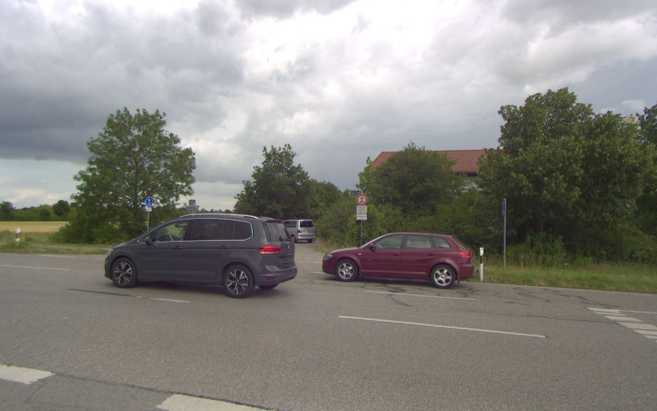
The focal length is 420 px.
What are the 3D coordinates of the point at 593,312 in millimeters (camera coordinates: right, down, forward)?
(4856, 1896, 7913)

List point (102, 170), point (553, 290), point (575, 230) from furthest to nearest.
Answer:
point (102, 170) > point (575, 230) > point (553, 290)

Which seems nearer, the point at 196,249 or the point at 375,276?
the point at 196,249

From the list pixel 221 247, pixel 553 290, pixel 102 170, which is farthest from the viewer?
pixel 102 170

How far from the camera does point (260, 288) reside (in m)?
9.42

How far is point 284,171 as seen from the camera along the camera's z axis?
38874 millimetres

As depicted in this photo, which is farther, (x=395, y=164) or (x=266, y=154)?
(x=266, y=154)

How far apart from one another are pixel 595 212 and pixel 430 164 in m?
10.2

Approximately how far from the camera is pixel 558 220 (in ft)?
76.0

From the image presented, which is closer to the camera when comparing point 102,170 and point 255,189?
point 102,170

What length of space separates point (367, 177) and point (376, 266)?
2357 centimetres

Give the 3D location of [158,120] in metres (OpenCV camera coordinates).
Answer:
(-11.35, -5.42, 27.38)

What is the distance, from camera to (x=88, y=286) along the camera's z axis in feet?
28.2

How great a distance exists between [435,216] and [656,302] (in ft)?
54.4

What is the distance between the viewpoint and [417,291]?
9.68m

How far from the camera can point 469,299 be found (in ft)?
29.7

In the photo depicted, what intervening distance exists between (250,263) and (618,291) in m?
9.42

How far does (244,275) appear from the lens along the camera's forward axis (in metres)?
8.33

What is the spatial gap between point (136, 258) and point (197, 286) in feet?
4.76

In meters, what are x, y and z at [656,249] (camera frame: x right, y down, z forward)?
(15.89, 2.06, 21.19)

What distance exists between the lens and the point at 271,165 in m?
39.7

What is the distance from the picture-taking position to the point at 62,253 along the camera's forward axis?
16483mm

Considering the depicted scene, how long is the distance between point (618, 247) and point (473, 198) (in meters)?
7.30
